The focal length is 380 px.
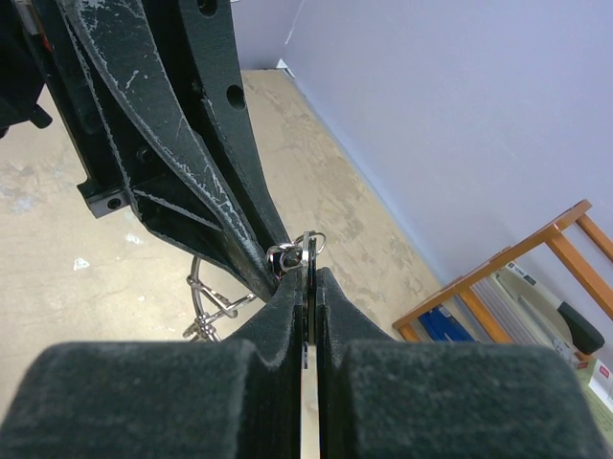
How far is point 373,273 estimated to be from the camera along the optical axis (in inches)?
25.65

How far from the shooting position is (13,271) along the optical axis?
1.401 feet

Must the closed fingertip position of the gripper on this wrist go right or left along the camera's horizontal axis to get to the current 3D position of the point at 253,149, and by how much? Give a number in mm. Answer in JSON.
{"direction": "left", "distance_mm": 23}

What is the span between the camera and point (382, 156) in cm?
76.8

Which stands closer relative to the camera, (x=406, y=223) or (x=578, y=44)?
(x=578, y=44)

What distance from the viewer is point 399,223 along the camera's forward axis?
0.752 meters

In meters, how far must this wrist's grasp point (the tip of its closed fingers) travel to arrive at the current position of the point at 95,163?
0.106

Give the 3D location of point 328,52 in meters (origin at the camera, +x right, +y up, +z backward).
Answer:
(0.032, 0.391, -0.801)

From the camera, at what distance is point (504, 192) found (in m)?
0.608

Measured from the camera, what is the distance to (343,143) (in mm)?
817

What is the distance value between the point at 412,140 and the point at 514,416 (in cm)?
72.5

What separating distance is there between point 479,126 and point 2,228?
686mm

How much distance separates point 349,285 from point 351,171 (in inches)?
10.51

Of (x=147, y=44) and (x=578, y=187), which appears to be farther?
(x=578, y=187)

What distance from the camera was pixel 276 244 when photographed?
14.9 centimetres

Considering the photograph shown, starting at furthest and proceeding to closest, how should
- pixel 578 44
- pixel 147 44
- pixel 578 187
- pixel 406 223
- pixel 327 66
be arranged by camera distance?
1. pixel 327 66
2. pixel 406 223
3. pixel 578 187
4. pixel 578 44
5. pixel 147 44

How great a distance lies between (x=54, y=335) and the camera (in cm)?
41.0

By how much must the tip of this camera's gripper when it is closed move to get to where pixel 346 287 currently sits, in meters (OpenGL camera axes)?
(0.055, -0.070, -0.462)

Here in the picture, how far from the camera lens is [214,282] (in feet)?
1.712

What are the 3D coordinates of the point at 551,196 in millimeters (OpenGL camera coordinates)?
(358, 57, -559)

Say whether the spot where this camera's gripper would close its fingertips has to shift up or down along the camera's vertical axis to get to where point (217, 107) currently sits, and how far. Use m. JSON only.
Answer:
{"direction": "up", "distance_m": 0.064}

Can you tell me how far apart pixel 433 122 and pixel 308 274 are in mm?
619

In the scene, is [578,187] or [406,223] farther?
[406,223]

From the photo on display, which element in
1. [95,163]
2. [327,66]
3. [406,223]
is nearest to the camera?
[95,163]

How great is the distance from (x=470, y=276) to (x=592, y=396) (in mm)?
200

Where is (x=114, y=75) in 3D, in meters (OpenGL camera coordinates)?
(-0.064, 0.051, -0.119)

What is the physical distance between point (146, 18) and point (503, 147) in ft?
1.951
